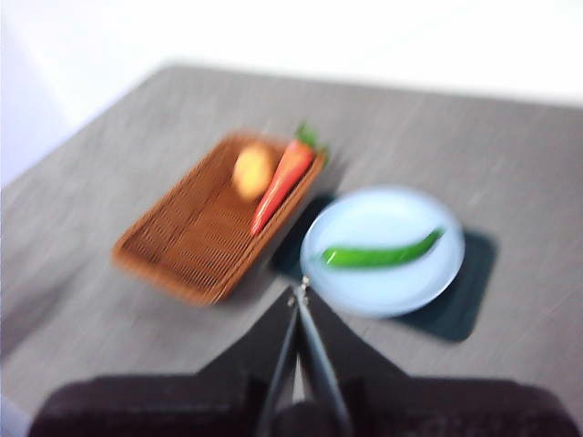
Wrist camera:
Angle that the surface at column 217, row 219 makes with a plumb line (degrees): 89
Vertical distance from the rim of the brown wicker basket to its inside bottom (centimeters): 6
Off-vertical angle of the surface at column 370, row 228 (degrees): 87
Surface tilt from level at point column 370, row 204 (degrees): 31
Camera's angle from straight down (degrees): 43
